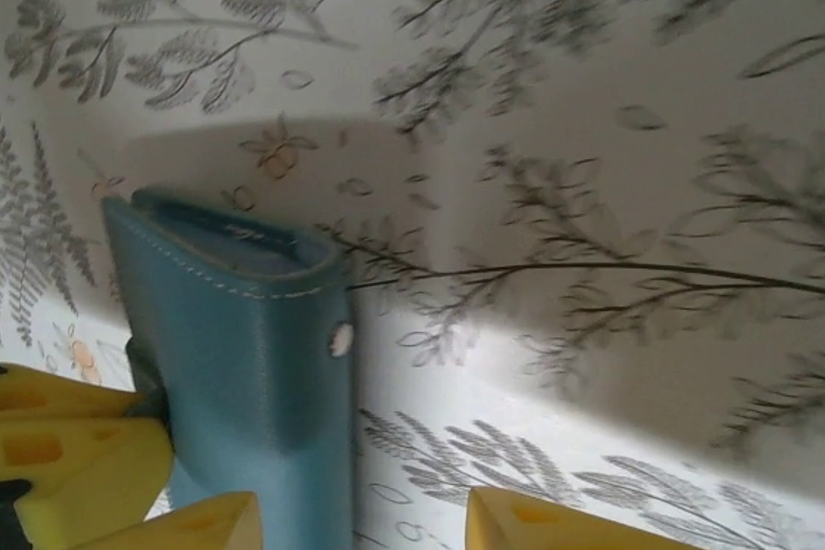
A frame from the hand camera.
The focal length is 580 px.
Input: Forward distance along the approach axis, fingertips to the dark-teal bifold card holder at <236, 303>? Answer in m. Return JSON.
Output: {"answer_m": 0.020}
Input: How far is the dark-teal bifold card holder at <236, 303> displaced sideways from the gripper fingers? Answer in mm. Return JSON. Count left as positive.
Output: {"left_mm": 22}
